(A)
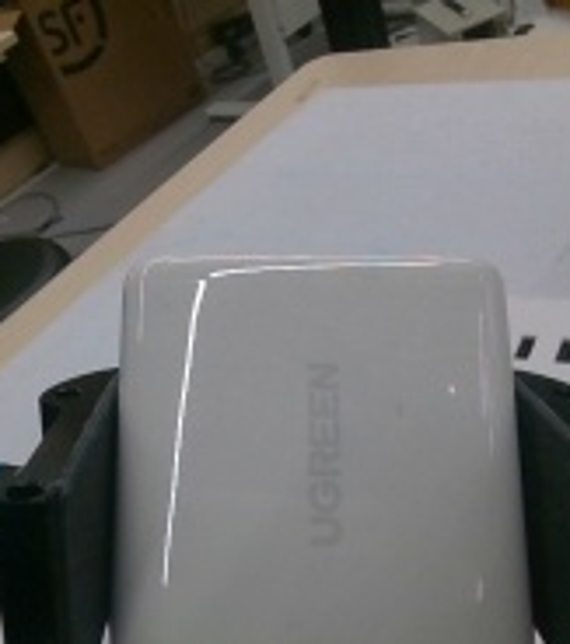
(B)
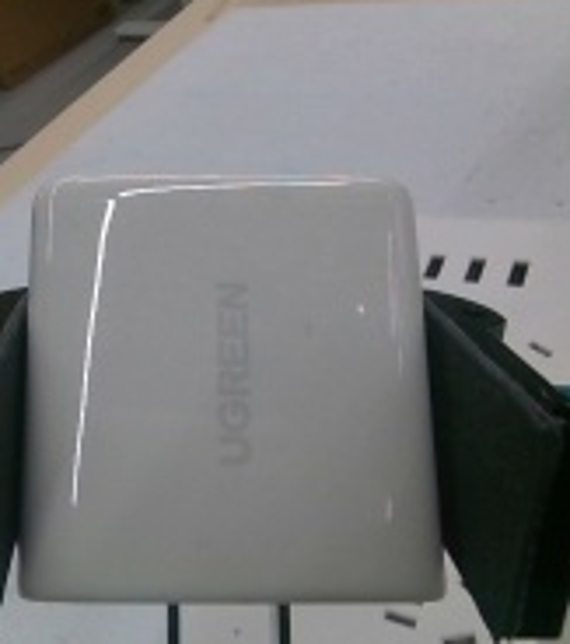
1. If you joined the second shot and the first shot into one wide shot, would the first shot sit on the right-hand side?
no
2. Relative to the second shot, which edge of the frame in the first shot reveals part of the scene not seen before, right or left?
left
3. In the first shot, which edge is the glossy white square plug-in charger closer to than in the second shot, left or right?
right
